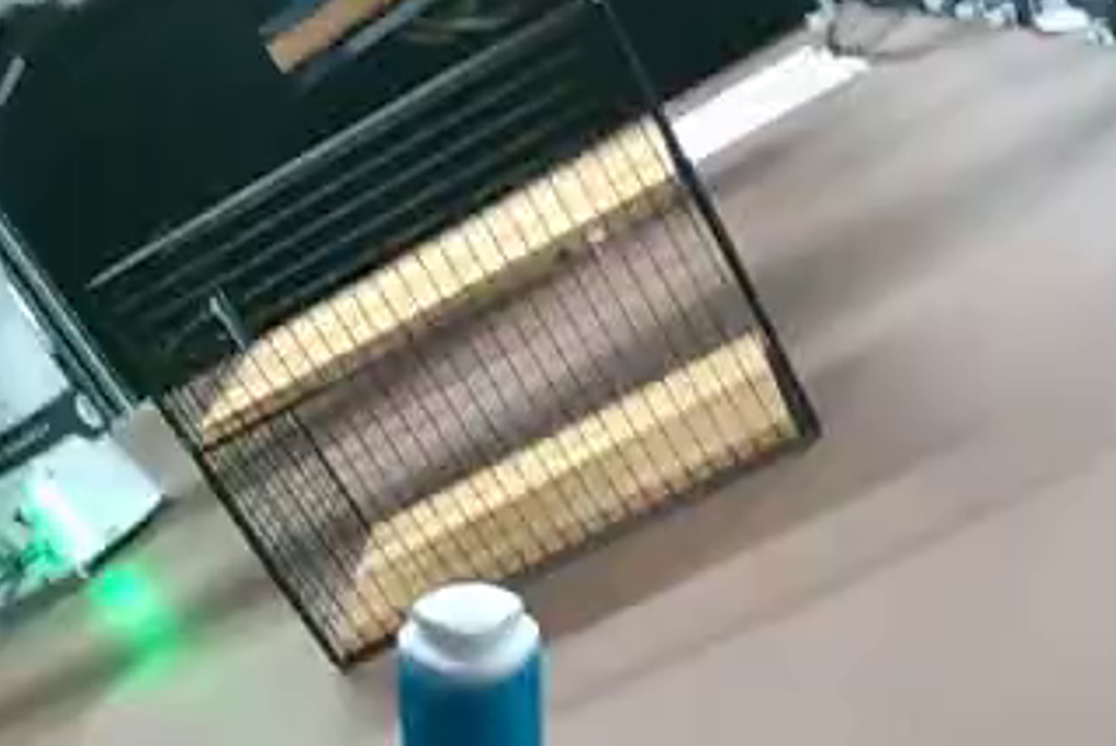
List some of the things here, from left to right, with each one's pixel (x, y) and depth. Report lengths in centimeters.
wooden block: [526, 232]; 68.1 cm
wooden block: [722, 408]; 77.0 cm

